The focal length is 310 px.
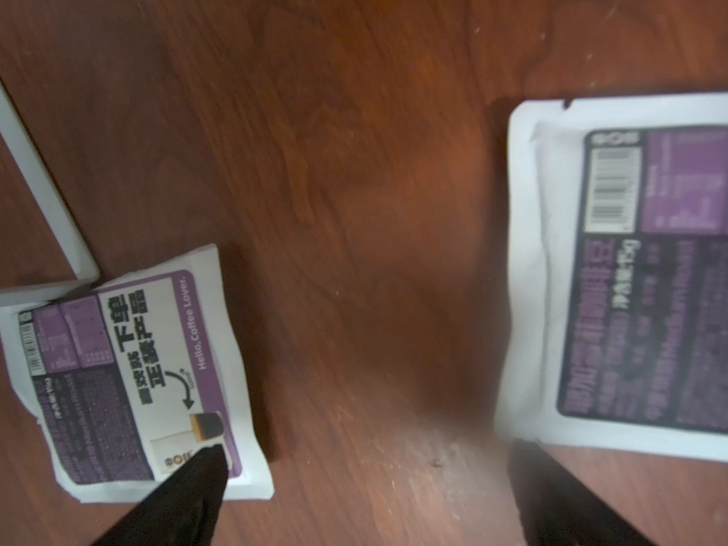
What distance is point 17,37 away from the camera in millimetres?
142

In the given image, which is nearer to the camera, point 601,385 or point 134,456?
point 601,385

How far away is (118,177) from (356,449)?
5.84 inches

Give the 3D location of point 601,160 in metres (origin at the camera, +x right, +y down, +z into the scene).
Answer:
(0.072, -0.032, 0.092)

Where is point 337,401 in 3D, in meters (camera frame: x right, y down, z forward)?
(-0.011, 0.049, 0.122)

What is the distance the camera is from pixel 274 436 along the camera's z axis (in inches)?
5.14

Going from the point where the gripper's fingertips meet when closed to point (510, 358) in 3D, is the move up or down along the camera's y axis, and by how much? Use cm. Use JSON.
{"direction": "up", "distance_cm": 2.5}

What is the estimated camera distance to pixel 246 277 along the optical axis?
12.7cm

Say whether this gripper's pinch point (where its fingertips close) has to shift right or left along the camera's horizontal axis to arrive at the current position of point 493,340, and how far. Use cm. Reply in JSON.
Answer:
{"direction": "right", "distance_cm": 4.4}

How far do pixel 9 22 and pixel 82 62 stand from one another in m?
0.04

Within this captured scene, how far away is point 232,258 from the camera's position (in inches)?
5.01

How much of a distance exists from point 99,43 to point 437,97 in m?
0.14

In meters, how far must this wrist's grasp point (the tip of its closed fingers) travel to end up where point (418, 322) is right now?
0.04

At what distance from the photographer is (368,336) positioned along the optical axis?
0.12 m

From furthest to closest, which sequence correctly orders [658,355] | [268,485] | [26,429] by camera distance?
[26,429], [268,485], [658,355]

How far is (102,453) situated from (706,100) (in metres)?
0.25

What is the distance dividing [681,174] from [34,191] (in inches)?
9.86

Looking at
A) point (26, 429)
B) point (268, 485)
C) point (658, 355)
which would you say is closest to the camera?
point (658, 355)

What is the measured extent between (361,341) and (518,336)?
2.20 inches

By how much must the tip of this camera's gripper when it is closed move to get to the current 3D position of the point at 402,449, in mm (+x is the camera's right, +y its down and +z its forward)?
(13, 12, 24)

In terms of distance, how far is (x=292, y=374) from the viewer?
0.13 m

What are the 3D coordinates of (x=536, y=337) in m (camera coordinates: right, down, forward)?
(0.058, 0.020, 0.100)

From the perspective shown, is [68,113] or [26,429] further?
[26,429]

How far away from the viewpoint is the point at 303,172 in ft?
0.38

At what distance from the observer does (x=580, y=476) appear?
10.4 centimetres

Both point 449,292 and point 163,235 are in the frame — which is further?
point 163,235

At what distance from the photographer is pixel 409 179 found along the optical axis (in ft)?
0.36
